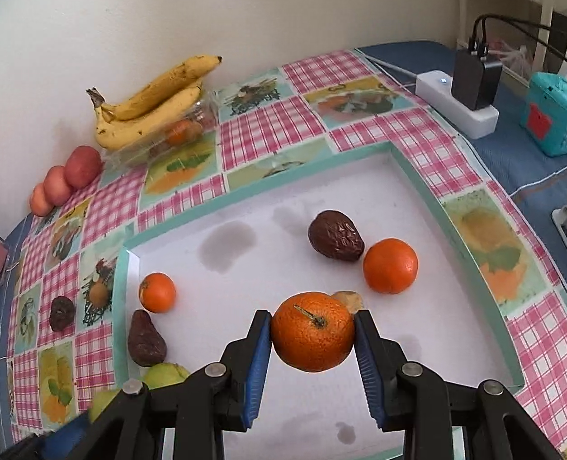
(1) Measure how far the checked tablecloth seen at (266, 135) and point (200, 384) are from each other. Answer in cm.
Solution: 29.5 cm
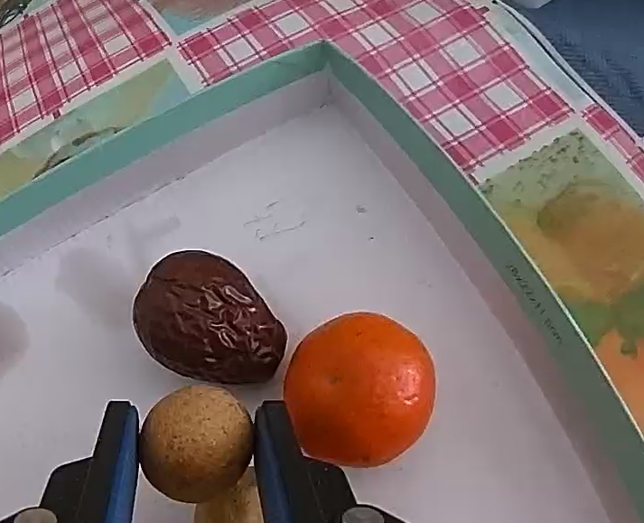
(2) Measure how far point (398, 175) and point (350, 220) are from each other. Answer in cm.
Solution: 2.4 cm
